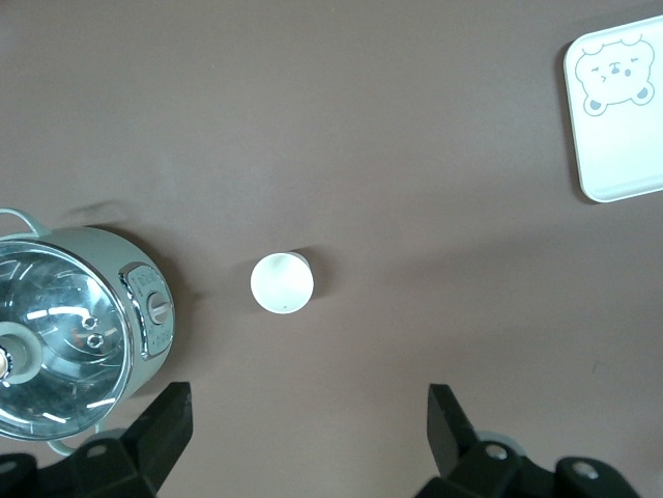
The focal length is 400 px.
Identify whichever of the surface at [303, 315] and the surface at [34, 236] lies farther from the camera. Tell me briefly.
I think the surface at [303, 315].
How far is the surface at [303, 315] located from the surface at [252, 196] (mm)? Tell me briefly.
About 186 mm.
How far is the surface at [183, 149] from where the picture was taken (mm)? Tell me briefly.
Roughly 556 mm.
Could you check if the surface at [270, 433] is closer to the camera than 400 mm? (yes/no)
No.
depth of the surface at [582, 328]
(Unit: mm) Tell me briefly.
Its depth is about 580 mm.
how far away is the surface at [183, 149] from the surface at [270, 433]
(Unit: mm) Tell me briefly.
About 438 mm, straight-line.
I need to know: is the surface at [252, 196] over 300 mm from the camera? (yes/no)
Yes.
